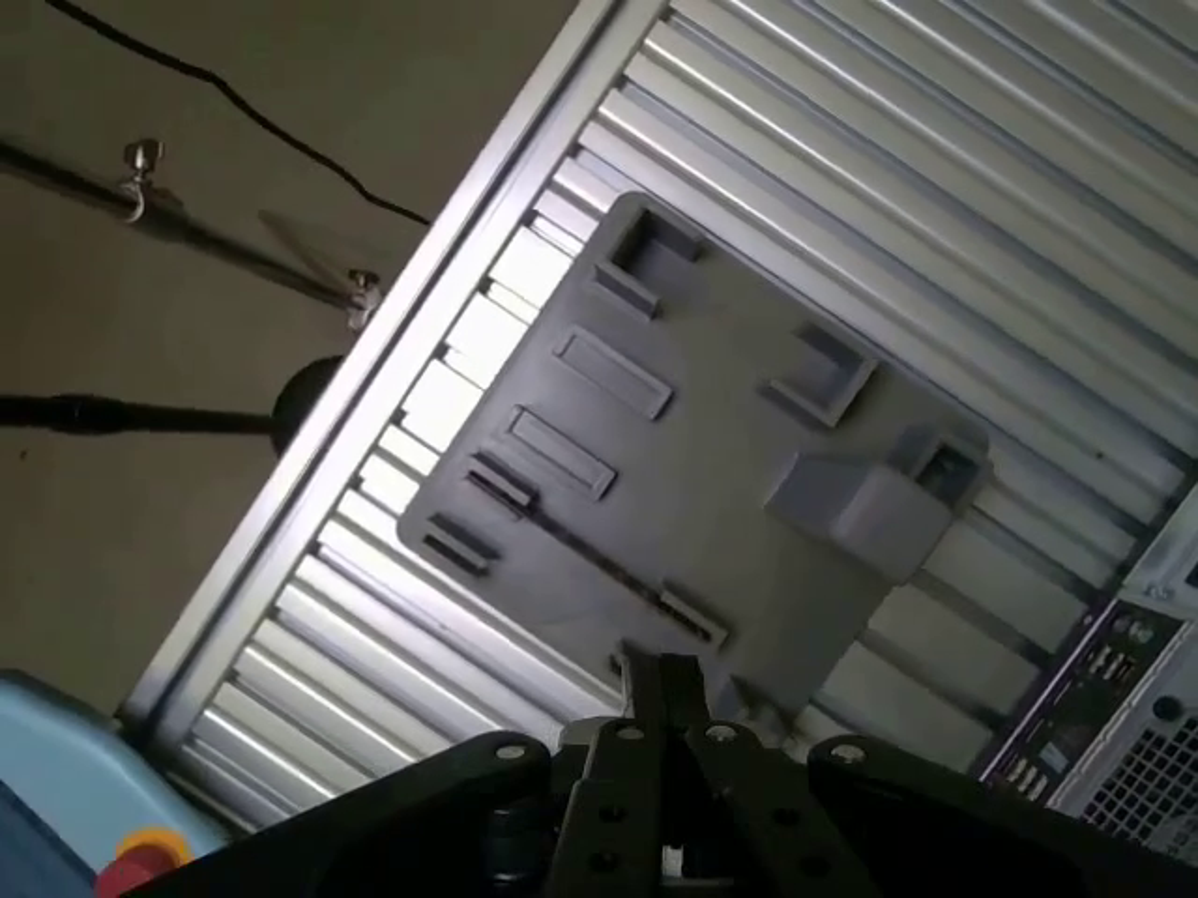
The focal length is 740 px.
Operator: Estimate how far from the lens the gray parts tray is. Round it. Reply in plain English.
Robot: 36 centimetres.
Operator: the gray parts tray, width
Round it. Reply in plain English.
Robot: The gray parts tray: about 21 centimetres.
